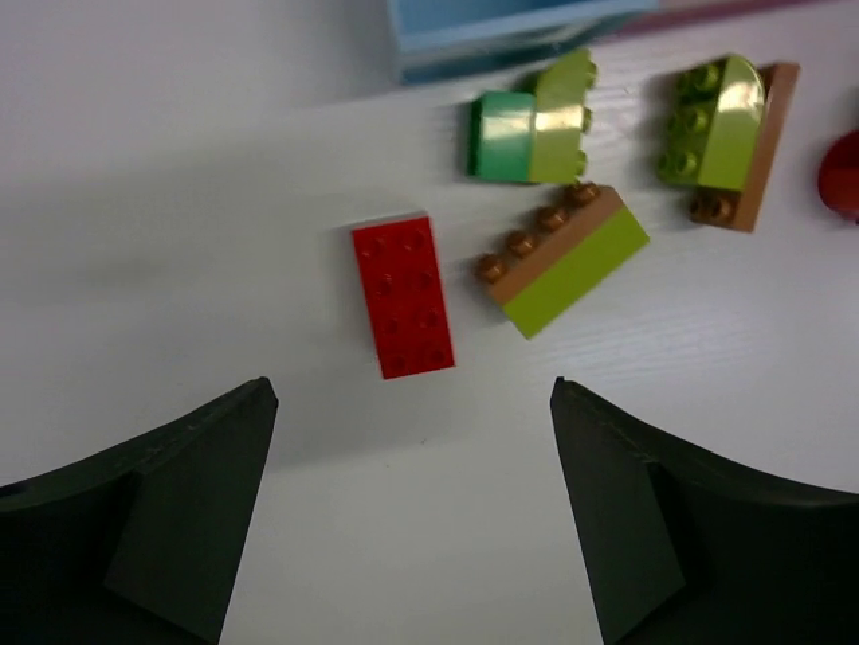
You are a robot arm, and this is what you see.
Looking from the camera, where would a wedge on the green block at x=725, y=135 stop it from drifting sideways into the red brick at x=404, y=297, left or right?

left

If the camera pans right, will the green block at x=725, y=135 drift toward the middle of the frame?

yes

